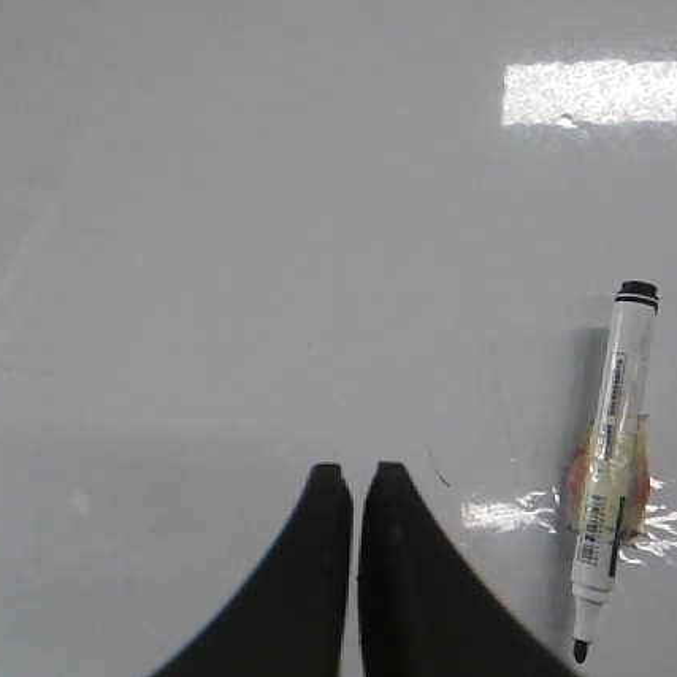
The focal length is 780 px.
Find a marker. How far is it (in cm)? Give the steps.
Location: (617, 432)
Edge pixels: (574, 656), (645, 282)
Span in pixels = √((645 − 574)² + (656 − 282)²) = 381 px
Actual span ≈ 14.0 cm
Depth = focal length × actual span / span in pixels = 780 × 14.0 / 381 = 28.7 cm
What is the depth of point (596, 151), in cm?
34.2
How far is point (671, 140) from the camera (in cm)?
34.2
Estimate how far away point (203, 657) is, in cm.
6.7
